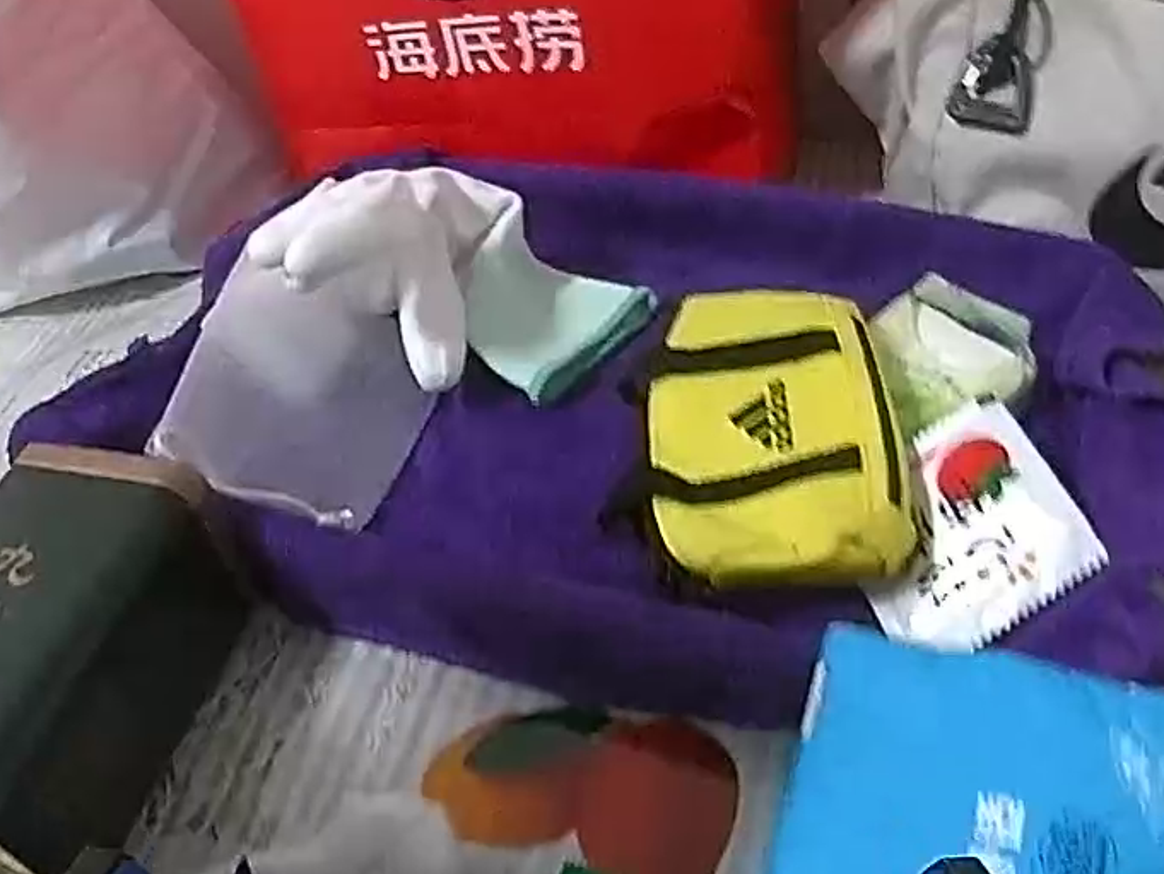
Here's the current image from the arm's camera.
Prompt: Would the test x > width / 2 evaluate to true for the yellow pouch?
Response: yes

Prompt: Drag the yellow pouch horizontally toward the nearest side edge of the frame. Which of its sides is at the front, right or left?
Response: right

